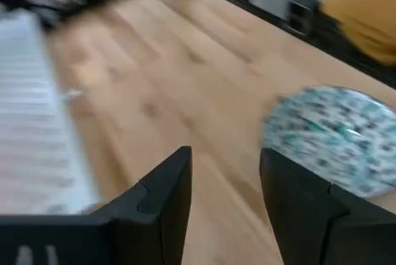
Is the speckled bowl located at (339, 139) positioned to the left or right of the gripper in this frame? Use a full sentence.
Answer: Compared with the jaws, the speckled bowl located at (339, 139) is off to the right.
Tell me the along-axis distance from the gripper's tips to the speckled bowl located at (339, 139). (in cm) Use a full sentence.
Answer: In the gripper's forward direction, the gap from the tips to the speckled bowl located at (339, 139) measures 15.5 centimetres.
